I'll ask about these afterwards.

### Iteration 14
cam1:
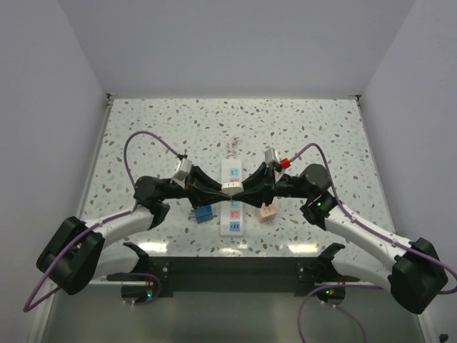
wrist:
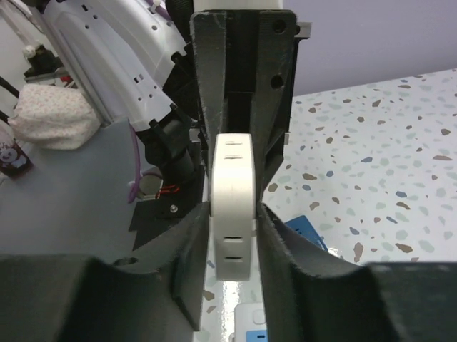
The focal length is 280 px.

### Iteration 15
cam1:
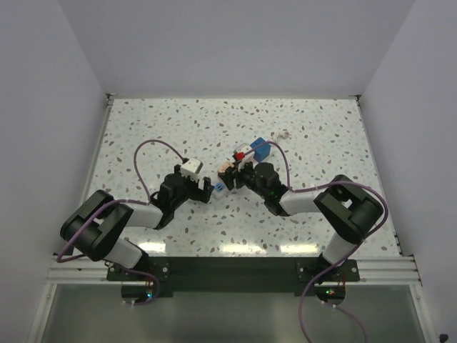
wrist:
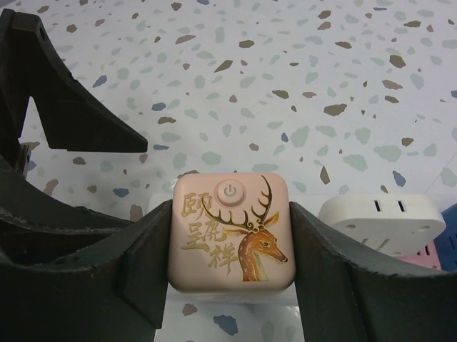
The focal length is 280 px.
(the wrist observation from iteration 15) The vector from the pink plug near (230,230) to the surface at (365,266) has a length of 2.7 inches.
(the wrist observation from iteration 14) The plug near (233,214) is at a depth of 4.3 inches.
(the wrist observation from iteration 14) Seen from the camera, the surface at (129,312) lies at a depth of 1.9 inches.
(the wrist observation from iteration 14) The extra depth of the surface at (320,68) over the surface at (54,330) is 26.0 inches.
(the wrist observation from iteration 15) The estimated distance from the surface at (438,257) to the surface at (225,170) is 6.9 inches.
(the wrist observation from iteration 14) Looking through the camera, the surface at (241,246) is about 4.5 inches away.
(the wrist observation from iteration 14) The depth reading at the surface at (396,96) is 24.1 inches.
